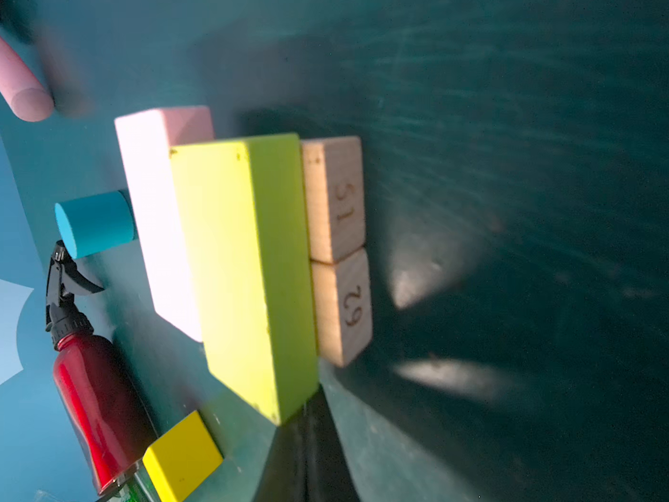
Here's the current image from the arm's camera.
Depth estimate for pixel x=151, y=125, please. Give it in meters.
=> 0.072 m
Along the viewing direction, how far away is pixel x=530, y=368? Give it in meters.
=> 0.069 m
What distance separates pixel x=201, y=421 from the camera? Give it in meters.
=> 0.188 m
